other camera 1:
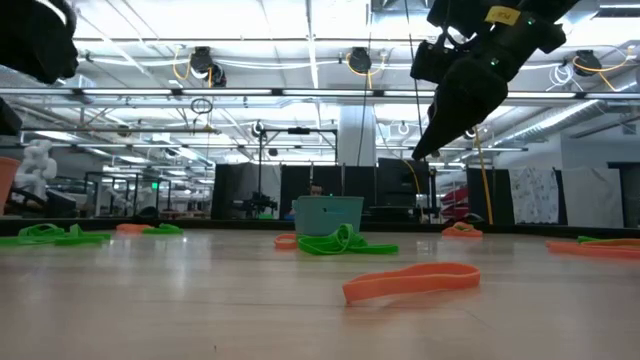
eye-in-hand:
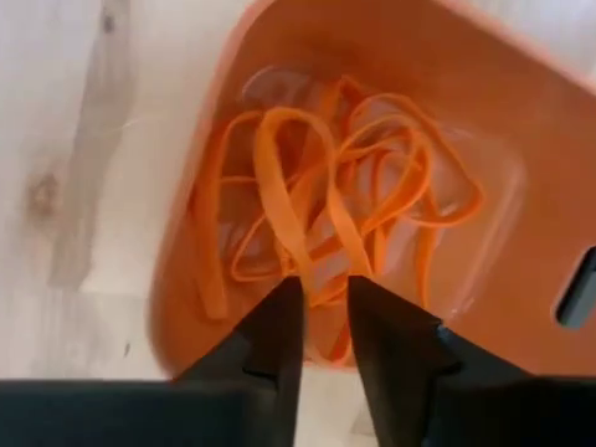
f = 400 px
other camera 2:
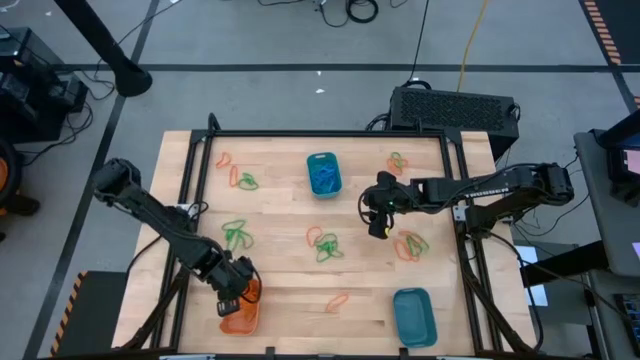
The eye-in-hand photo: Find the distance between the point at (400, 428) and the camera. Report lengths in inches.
2.7
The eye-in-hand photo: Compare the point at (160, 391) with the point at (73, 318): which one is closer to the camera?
point at (160, 391)
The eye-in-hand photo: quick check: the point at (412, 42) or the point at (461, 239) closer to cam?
point at (412, 42)
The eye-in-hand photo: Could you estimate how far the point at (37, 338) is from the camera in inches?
5.3
